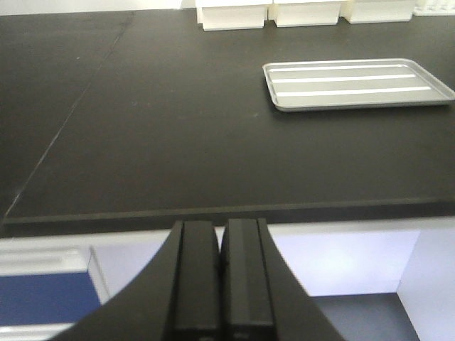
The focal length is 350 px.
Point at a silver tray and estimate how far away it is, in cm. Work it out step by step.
Location: (365, 83)
Endpoints: (269, 87), (439, 80)
Size in pixels = √((439 − 269)² + (87 − 80)²) = 170 px
Physical size ≈ 23.8 cm
Depth = focal length × physical size / size in pixels = 350 × 23.8 / 170 = 49.0 cm
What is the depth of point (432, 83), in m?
0.502
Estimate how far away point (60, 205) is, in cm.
33.5
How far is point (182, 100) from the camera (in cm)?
49.7
